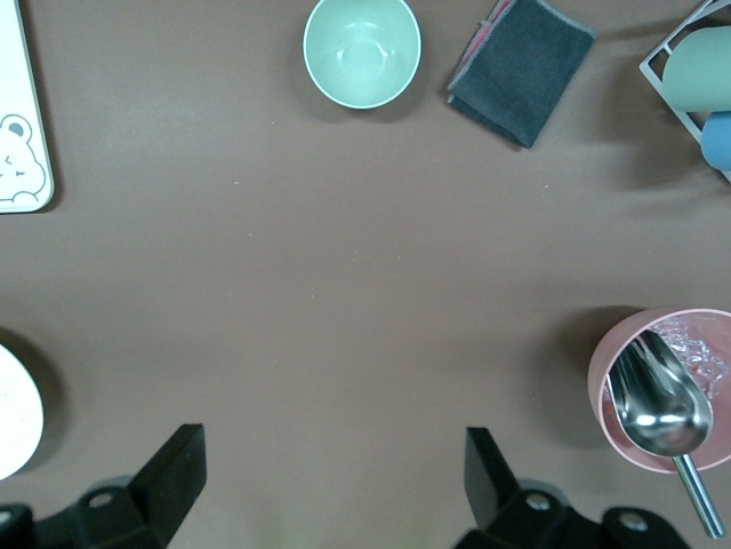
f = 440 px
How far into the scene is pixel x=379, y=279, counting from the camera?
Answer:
Depth: 0.547 meters.
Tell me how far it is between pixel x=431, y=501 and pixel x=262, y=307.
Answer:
The distance is about 0.355 meters.
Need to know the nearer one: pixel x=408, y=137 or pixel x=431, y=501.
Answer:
Pixel x=408, y=137 is nearer the lens.
